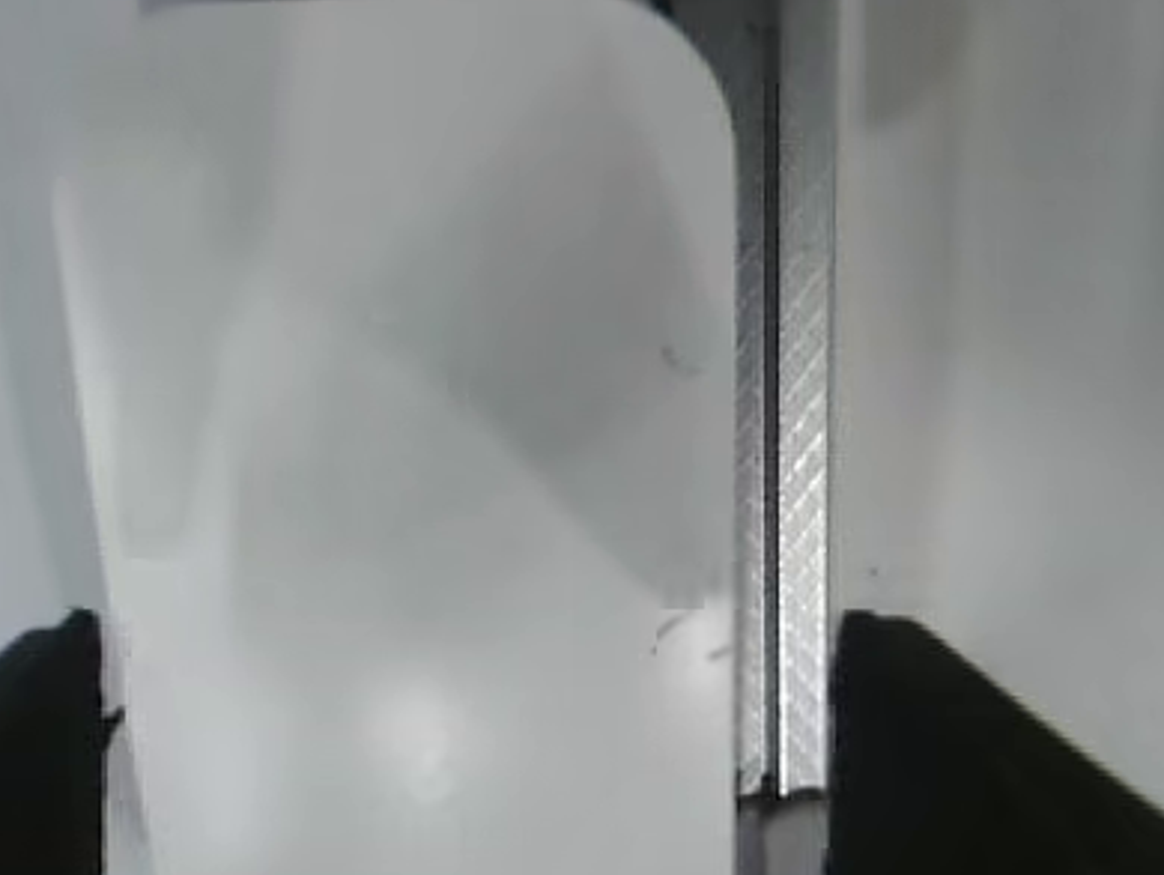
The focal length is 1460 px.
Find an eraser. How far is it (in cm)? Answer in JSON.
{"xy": [419, 559], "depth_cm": 13.7}
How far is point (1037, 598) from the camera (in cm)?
18.4
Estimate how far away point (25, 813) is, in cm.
10.2
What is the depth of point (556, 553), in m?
0.14
